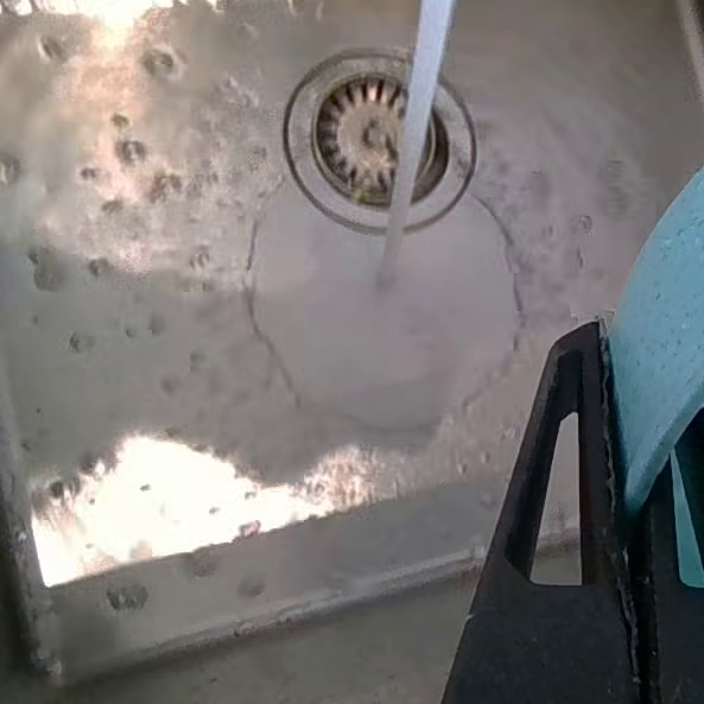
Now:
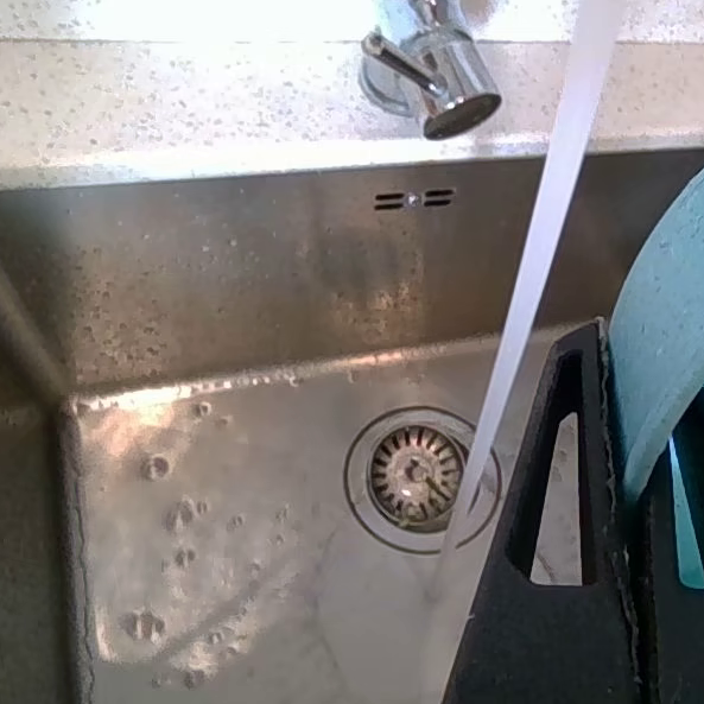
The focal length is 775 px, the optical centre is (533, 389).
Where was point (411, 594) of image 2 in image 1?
[361, 274]
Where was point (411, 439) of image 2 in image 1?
[369, 94]
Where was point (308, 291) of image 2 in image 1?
out of view
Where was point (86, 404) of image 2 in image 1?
out of view
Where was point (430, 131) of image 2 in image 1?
out of view
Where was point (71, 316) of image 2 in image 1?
out of view
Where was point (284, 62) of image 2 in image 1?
out of view
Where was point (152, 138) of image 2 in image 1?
out of view
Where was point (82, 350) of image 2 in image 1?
out of view
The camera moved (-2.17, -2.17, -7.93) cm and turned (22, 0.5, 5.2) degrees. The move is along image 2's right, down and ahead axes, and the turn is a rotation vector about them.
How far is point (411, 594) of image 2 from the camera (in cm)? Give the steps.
In image 1: (361, 274)
Lens distortion: small
Corrected for the turn = (361, 274) rotated by (-22, -0.5, -5.2) degrees = (354, 593)
Shift in x = 354 − 411 = -57 px
Pixels from centre = 354 − 533 = -179 px
Depth = (focal length × move right − pixels from centre × move ahead) ÷ shift = (775 × (-2.17) − (-179) × (-7.93)) ÷ (-57) = (-1681.75 − 1419.47) ÷ (-57) = -3101.22 ÷ (-57) = 54.4 cm
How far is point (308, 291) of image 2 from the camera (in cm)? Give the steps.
In image 1: out of view, so can't triangulate
Depth ≈ 52.9 cm
